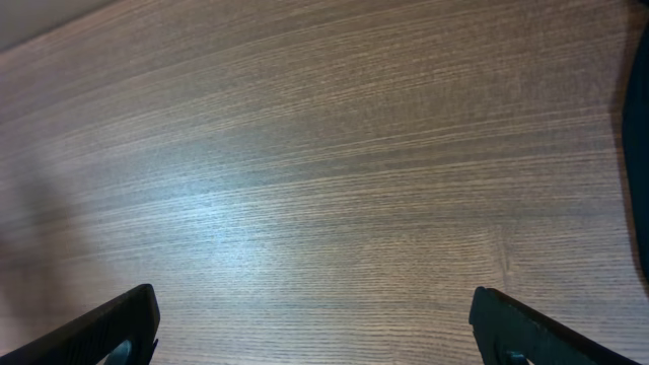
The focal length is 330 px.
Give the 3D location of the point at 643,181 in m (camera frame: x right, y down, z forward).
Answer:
(0.189, 0.000, 0.192)

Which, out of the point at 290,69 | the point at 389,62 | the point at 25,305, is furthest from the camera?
the point at 25,305

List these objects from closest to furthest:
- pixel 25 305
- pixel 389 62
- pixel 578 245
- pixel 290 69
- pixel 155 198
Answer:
pixel 578 245 → pixel 389 62 → pixel 290 69 → pixel 155 198 → pixel 25 305

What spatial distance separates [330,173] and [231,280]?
0.123 m

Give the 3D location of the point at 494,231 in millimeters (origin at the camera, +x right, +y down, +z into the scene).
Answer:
(115, 33, 217)

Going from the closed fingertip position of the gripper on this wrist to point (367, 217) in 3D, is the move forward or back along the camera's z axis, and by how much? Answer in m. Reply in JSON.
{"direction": "forward", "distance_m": 0.151}

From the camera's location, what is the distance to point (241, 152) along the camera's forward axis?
286 mm

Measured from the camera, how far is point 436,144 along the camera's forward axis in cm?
23.5

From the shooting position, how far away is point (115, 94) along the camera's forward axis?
0.345 metres

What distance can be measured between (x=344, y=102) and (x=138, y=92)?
22.0 cm

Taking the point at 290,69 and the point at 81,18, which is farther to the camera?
the point at 81,18

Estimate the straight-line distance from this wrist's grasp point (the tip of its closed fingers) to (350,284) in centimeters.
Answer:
15.7

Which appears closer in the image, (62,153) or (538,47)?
(538,47)

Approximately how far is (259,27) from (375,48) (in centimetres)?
11.1

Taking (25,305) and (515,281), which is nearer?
(515,281)

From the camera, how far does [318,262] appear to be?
25.4 cm

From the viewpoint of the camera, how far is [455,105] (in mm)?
233

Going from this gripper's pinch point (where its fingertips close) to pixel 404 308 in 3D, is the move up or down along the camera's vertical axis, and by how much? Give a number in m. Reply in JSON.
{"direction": "down", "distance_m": 0.055}

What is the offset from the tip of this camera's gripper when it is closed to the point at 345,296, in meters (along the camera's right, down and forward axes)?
(0.018, 0.051, 0.150)

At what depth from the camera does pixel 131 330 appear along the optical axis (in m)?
0.080

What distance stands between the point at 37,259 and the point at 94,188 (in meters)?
0.111

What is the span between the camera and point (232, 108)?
11.59 inches

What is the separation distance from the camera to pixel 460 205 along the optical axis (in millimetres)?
226

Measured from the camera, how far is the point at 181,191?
0.996ft

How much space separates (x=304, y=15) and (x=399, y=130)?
131 mm

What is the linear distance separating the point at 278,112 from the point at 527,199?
0.196 m

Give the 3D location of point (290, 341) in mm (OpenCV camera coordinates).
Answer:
(-24, 124, 255)
